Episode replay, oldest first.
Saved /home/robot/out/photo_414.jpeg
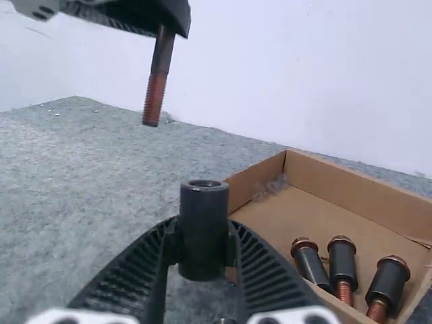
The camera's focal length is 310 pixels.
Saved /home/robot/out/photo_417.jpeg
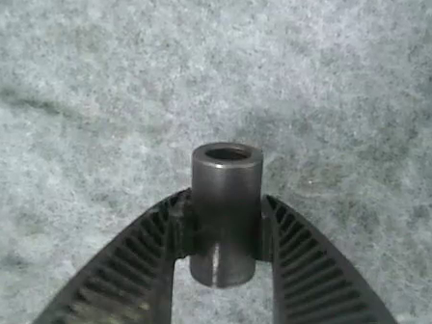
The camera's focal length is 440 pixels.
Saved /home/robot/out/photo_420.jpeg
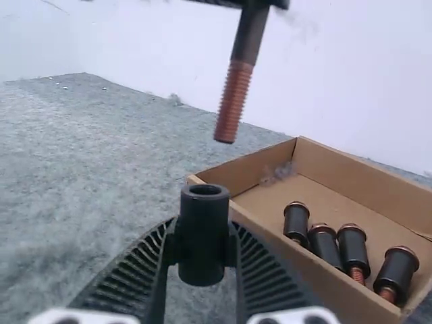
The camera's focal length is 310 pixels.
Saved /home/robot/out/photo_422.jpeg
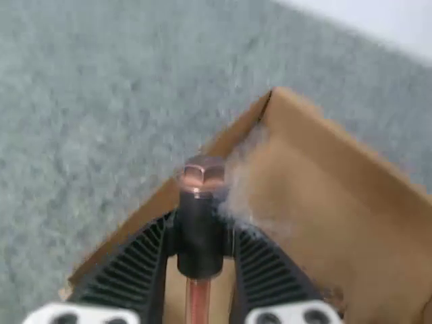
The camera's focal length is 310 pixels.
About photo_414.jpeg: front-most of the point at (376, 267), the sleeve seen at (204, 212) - The sleeve seen at (204, 212).
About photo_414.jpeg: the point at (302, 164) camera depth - 34.5 cm.
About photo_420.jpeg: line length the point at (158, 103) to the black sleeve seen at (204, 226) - 47.6 cm.
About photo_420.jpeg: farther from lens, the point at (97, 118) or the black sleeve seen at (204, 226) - The point at (97, 118).
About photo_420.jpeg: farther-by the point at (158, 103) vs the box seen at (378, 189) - 26.7 cm.
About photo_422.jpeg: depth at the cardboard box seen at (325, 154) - 22.4 cm.
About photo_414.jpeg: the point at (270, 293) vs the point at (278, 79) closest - The point at (270, 293).
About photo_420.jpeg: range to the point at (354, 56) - 40.0 cm.
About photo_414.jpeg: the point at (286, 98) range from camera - 46.9 cm.
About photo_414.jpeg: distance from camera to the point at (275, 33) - 43.7 cm.
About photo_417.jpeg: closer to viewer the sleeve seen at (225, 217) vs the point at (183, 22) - The sleeve seen at (225, 217).
